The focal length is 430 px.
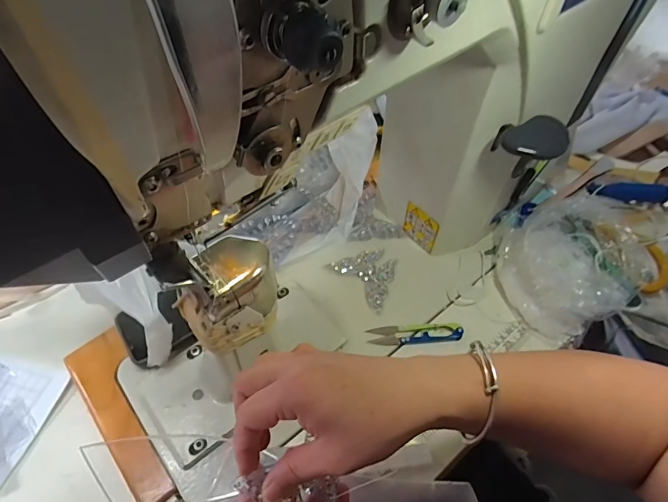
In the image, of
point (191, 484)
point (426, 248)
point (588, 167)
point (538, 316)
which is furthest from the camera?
point (588, 167)

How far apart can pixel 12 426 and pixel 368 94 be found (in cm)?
49.4

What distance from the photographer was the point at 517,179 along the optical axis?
0.50 m

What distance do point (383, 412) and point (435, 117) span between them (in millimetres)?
317

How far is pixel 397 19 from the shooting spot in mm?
210

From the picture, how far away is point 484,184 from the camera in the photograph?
0.46m

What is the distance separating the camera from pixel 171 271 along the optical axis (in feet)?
0.92

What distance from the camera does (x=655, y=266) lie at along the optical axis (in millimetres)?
501

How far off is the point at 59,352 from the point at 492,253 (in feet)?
1.74

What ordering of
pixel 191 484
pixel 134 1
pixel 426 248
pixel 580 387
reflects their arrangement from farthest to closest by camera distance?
1. pixel 426 248
2. pixel 191 484
3. pixel 580 387
4. pixel 134 1

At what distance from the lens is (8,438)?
44.3cm

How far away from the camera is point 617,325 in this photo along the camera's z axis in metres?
0.50

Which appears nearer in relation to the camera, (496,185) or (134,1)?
(134,1)

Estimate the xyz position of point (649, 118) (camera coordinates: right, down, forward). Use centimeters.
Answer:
(47.5, -20.0, 65.5)

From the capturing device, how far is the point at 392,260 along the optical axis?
53.7 centimetres

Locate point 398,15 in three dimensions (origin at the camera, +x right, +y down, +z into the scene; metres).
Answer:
(0.031, -0.113, 0.208)

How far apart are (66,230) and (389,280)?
39.0cm

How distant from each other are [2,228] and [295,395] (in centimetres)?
15.9

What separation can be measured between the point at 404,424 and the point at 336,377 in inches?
1.79

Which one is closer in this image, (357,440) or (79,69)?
(79,69)

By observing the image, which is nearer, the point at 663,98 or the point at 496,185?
the point at 496,185

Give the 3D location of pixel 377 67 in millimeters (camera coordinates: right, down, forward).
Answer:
(22, -95, 226)

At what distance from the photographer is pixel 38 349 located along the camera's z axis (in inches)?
20.14
